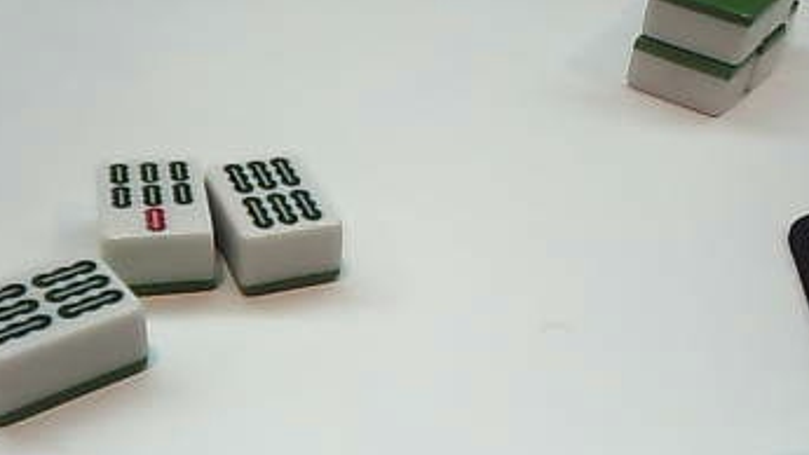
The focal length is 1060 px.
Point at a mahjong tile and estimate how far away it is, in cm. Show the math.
Pixel: (38, 336)
Edge pixels: (26, 272), (67, 397)
Size in pixels = √((67 - 26)² + (397 - 272)²) = 132 px
Real size ≈ 3.5 cm
Depth = focal length · real size / size in pixels = 1060 · 3.5 / 132 = 28.1 cm
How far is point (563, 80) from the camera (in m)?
0.459
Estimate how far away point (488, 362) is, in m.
0.308
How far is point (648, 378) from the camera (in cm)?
30.9
